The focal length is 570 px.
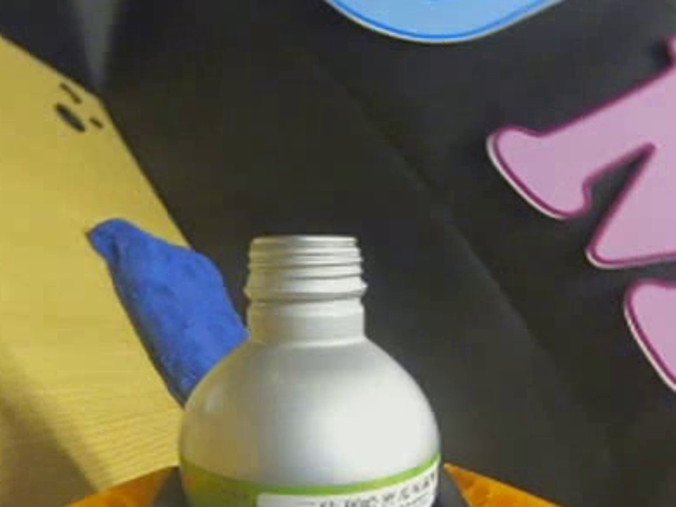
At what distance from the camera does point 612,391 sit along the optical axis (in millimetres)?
444

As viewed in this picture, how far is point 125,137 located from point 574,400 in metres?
0.566

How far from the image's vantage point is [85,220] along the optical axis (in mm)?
388

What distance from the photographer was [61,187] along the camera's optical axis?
38.2 cm

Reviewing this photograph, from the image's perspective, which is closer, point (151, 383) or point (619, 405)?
point (151, 383)

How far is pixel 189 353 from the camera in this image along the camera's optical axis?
0.356m

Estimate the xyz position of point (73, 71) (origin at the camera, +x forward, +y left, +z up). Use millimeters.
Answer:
(532, 291, 234)

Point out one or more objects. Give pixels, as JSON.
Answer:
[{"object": "open-necked water bottle", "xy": [308, 468]}]

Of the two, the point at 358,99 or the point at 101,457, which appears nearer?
the point at 101,457

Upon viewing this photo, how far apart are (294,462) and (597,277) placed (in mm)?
431

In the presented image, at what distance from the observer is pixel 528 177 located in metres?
0.476

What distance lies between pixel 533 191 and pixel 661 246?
0.433 feet

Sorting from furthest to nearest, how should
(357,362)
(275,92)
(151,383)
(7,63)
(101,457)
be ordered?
(275,92) → (7,63) → (151,383) → (101,457) → (357,362)

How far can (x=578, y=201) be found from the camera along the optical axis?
46.0cm

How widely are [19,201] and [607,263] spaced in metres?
0.470

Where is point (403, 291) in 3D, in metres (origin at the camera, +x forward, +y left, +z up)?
(0.520, -0.063, -0.041)

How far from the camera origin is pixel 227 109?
1.844ft

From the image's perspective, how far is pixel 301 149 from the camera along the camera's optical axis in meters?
0.550
